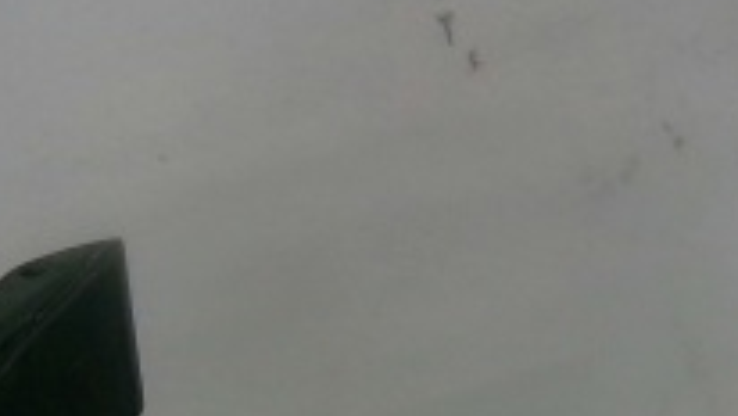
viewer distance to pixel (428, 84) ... 18.1 centimeters
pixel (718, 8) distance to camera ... 17.6 centimeters
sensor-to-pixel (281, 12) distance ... 17.9 centimeters
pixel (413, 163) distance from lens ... 18.5 centimeters
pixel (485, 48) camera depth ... 17.9 centimeters
